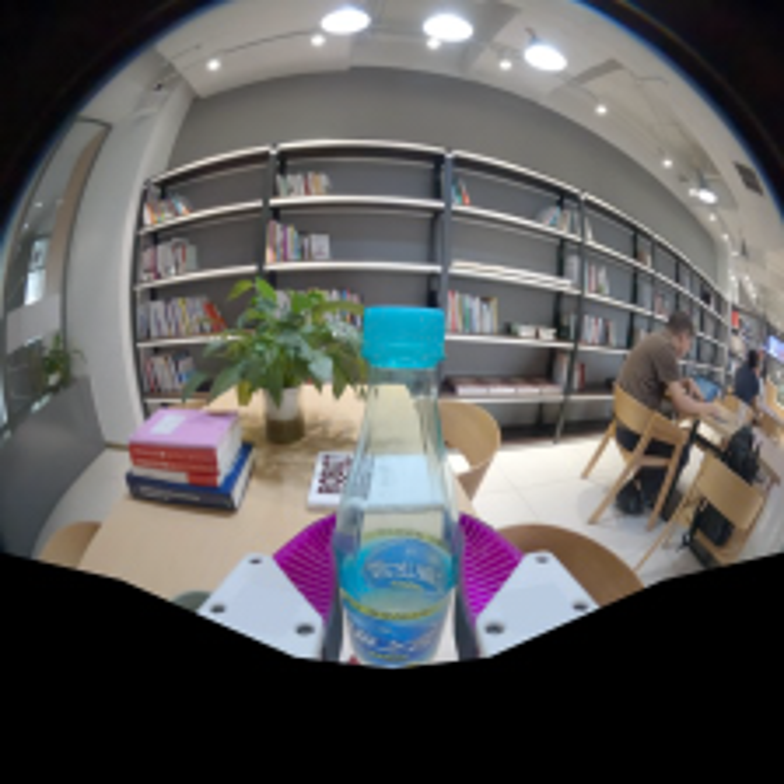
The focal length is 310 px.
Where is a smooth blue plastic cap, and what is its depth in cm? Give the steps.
Location: (404, 341)
Endpoints: (404, 309), (404, 369)
Size in pixels = 369 - 309 = 60 px
True size ≈ 2.1 cm
Distance = focal length * true size / size in pixels = 310 * 2.1 / 60 = 10.8 cm
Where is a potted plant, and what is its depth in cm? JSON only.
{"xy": [281, 341], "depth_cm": 50.2}
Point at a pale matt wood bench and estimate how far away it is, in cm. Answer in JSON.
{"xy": [211, 526], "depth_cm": 38.0}
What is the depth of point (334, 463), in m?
0.562
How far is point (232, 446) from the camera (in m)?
0.488
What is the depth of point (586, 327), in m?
2.047
